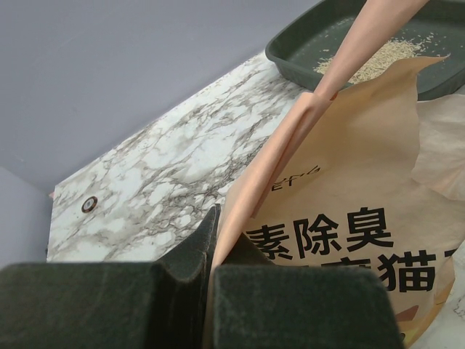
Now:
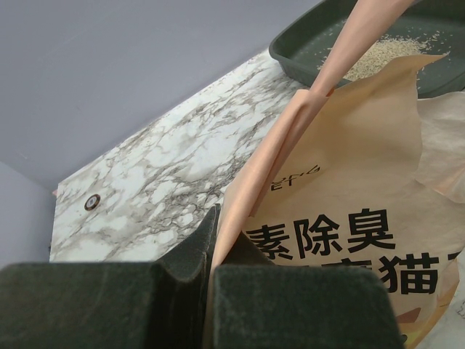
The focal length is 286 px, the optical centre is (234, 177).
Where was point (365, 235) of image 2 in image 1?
[364, 233]
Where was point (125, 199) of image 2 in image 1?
[122, 201]
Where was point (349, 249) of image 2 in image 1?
[348, 248]
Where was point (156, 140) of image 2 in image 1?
[153, 142]
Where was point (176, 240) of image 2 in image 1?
[174, 241]
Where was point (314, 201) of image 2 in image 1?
[310, 200]
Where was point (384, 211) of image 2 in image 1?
[382, 209]
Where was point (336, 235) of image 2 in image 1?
[335, 235]
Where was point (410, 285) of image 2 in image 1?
[408, 283]
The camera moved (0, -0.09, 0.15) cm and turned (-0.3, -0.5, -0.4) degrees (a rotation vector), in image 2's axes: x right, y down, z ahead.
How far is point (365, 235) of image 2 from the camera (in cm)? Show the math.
In image 1: (364, 233)
Lens distortion: small
Corrected for the turn = (364, 233) rotated by (0.3, 0.5, 0.4) degrees = (366, 233)
Shift in y = 233 - 235 = -2 px, too small to triangulate
Depth ≈ 15.2 cm
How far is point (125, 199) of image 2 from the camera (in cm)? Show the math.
In image 1: (122, 201)
Lens distortion: small
Corrected for the turn = (122, 201) rotated by (0.3, 0.5, 0.4) degrees = (125, 199)
Shift in x = 125 - 125 = 0 px, too small to triangulate
Depth ≈ 57.3 cm
